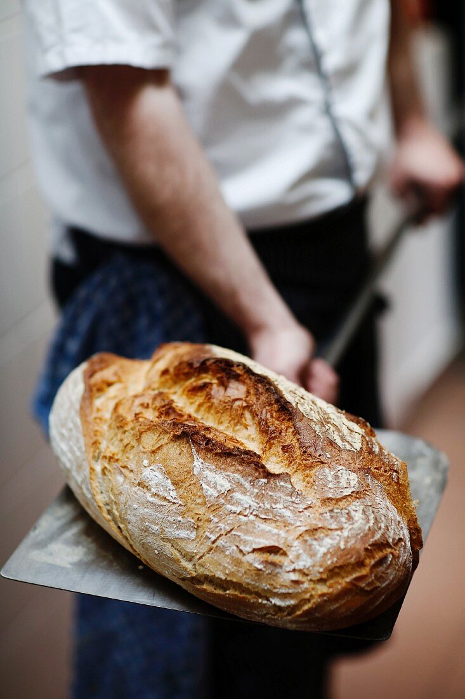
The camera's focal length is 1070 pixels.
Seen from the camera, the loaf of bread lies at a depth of 876 mm.
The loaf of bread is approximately 191 mm in width.
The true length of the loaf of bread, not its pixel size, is 330 mm.
